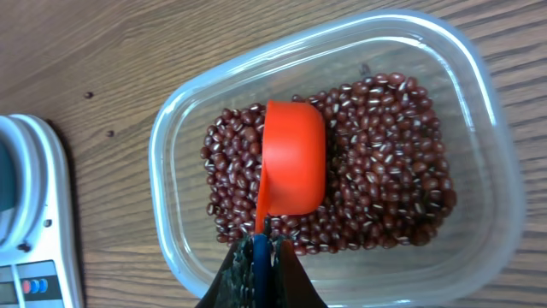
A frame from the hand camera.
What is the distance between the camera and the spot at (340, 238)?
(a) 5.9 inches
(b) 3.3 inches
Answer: (a) 5.9 inches
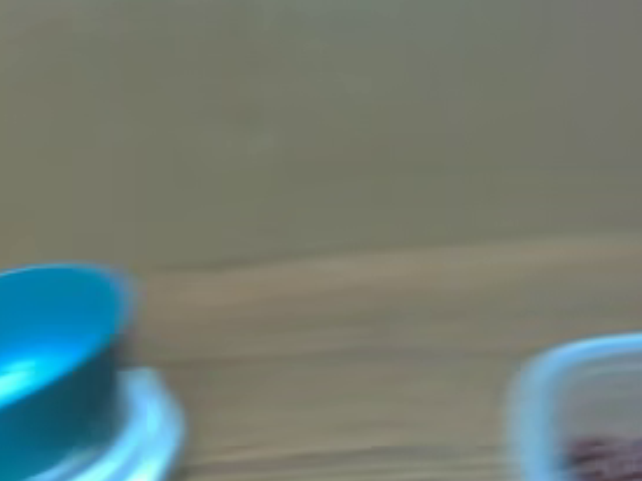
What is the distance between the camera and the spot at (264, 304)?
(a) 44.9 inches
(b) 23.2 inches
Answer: (b) 23.2 inches
